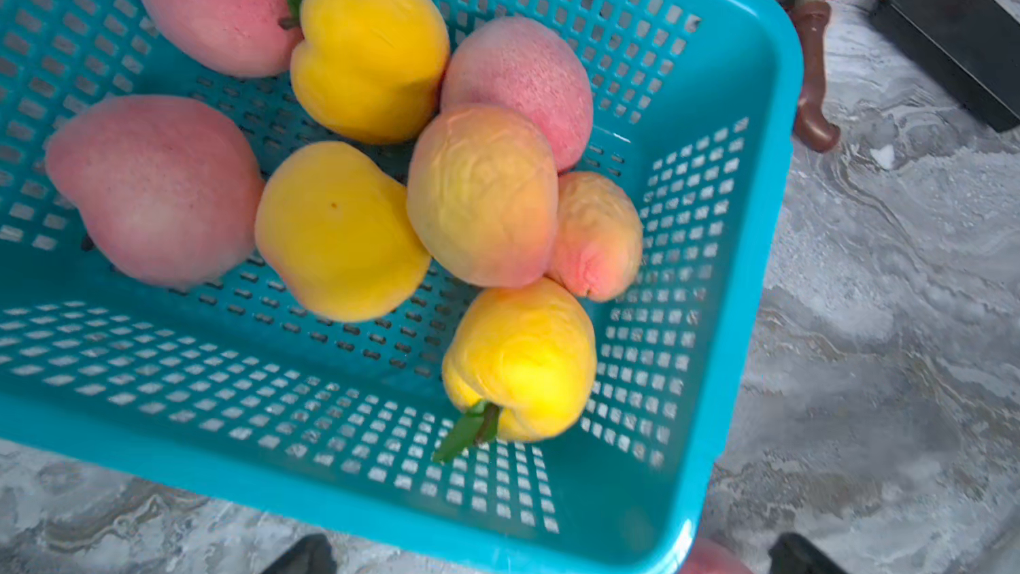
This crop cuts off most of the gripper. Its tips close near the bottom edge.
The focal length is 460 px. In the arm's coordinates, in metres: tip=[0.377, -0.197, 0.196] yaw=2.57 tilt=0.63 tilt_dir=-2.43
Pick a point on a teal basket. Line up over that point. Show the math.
Teal basket: pixel (778, 130)
Spot straight below the gripper: (499, 446)
Gap right in the image ≈ 0.121 m
Gap up in the image ≈ 0.139 m
Image right, in the arm's axes = (cos(yaw), sin(yaw)) = (cos(2.57), sin(2.57)) = (-0.841, 0.541)
Image up, in the arm's axes = (-sin(yaw), cos(yaw)) = (-0.541, -0.841)
Move = gap right × image right + gap up × image up = 0.121 × (-0.841, 0.541) + 0.139 × (-0.541, -0.841) = (-0.177, -0.051) m
New position = tip + move = (0.377, -0.197) + (-0.177, -0.051) = (0.200, -0.248) m
Length of the move = √((-0.177)² + (-0.051)²) = 0.184 m
Already lined up (within 0.02 m)? 0.184 ≥ 0.02, so no
